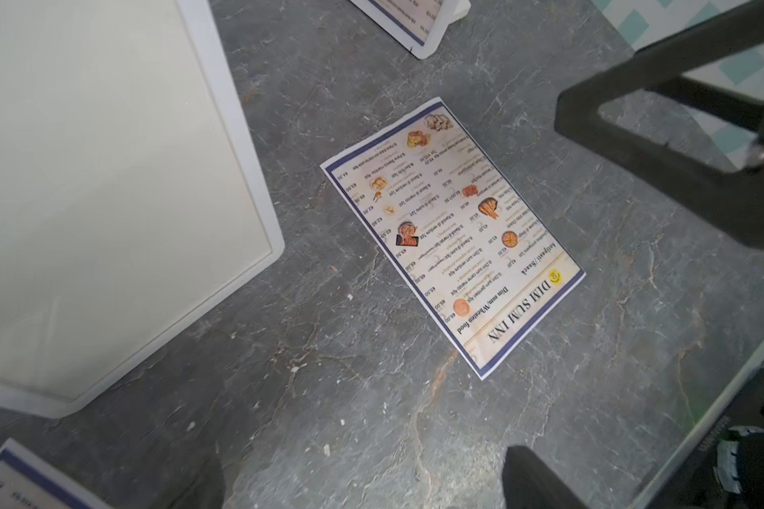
(1) Would you need to slide right to line up with the sheet at (x=481, y=261)? Answer yes or no.
Solution: Yes
(2) Determine if the end effector, advanced 120 millimetres along its pointing direction, would still be short of the sheet at (x=481, y=261). Answer yes or no.
Solution: Yes
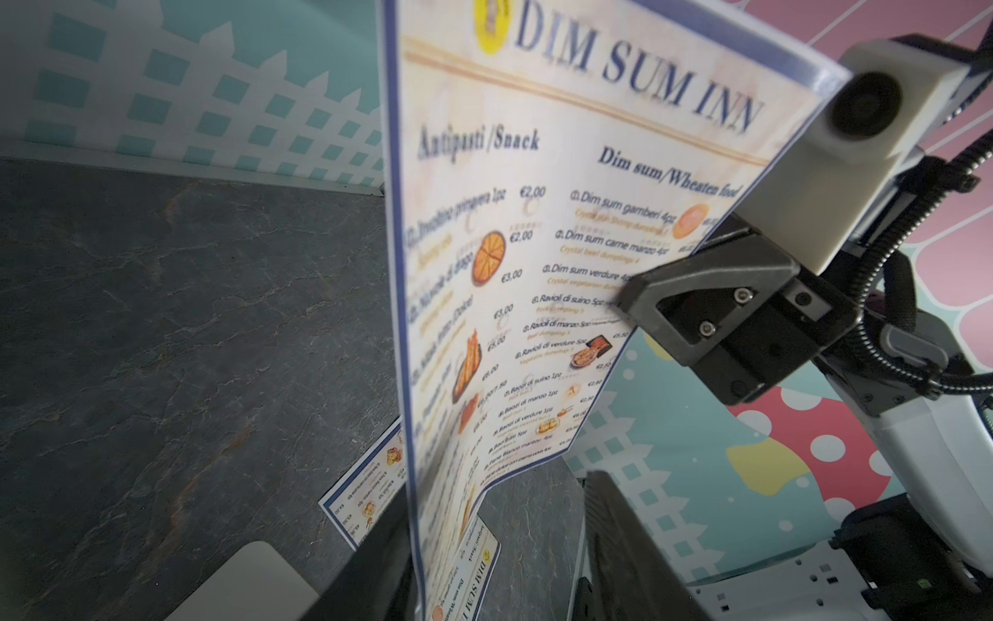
(3) Would you need to slide right to line up with the menu at (x=587, y=126)? Answer yes or no.
Solution: Yes
(4) Determine if the end effector, advanced 22 millimetres along its pointing direction, would still be short of the menu at (x=587, y=126). Answer yes or no.
Solution: Yes
